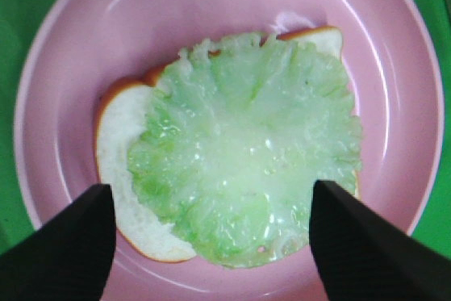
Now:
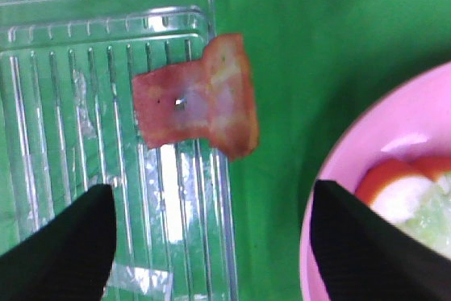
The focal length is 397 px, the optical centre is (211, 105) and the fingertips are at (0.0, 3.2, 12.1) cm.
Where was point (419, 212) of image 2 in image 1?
[148, 122]
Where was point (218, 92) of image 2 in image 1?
out of view
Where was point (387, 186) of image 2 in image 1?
[108, 106]
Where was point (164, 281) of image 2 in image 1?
out of view
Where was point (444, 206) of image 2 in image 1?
[169, 108]
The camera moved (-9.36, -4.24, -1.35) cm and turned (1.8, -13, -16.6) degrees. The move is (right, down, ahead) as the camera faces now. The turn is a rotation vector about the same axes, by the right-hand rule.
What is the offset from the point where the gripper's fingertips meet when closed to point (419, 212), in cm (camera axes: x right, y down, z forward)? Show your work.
In image 1: (148, 122)
Lens distortion: small
Corrected for the turn = (148, 122) rotated by (-1.8, 13, 16.6) degrees = (233, 129)
Parallax in x = 233 - 419 = -186 px
Pixels from centre = 233 - 211 = 22 px
Depth = (focal length × move right - pixels from centre × move ahead) / parallax = (397 × (-9.36) - 22 × (-1.35)) / (-186) = (-3715.92 - (-29.7)) / (-186) = -3686.22 / (-186) = 19.8 cm
Right of the camera = (x - centre x) × depth / focal length = (419 - 211) × 19.8 / 397 = 10.4 cm
Down from the camera = (y - centre y) × depth / focal length = (212 - 105) × 19.8 / 397 = 5.3 cm
Offset = (right, down, depth) - fingertips = (10.4, 5.3, 19.8) - (0.0, 3.2, 12.1) = (10.4, 2.1, 7.7) cm
Would the fingertips close on that exact spot? no
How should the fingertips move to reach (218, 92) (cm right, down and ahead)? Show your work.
In image 1: out of view, so can't triangulate
Depth ≈ 15.2 cm
Right of the camera = (x - centre x) × depth / focal length = (218 - 211) × 15.2 / 397 = 0.3 cm
Down from the camera = (y - centre y) × depth / focal length = (92 - 105) × 15.2 / 397 = -0.5 cm
Offset = (right, down, depth) - fingertips = (0.3, -0.5, 15.2) - (0.0, 3.2, 12.1) = (0.3, -3.7, 3.1) cm
Would the fingertips close on that exact spot? no
